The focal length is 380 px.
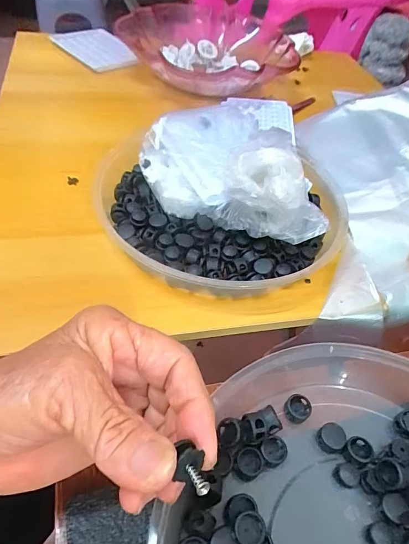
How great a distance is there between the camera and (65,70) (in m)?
0.579

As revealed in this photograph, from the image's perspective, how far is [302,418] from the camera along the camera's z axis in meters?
0.248

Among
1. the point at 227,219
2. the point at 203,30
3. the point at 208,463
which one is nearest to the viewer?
the point at 208,463

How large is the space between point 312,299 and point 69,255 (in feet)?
0.722

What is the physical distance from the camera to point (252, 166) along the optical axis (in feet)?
1.012

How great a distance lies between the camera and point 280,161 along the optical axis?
0.298 meters

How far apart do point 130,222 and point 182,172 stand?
0.066 metres

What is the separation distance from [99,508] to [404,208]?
0.390m

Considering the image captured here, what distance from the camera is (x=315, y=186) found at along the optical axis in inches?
16.28

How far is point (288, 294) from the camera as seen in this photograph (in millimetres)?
333

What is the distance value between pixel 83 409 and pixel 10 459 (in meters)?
0.040

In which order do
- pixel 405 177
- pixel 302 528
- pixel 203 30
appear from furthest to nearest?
pixel 203 30, pixel 405 177, pixel 302 528

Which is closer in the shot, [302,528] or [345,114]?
[302,528]

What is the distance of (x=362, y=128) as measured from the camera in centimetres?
46.2

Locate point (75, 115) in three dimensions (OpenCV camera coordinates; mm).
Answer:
(-164, -198, 499)

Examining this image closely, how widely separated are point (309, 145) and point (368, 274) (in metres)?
0.202

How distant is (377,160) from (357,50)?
769mm

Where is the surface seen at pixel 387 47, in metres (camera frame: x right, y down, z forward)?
(0.979, -1.199, 2.049)

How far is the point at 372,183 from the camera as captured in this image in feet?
1.378

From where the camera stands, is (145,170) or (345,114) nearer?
(145,170)

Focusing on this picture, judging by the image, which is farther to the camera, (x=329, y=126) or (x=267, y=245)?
(x=329, y=126)

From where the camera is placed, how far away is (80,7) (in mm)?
1719

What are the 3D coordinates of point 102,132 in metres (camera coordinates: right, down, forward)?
(-0.126, -0.173, 0.485)
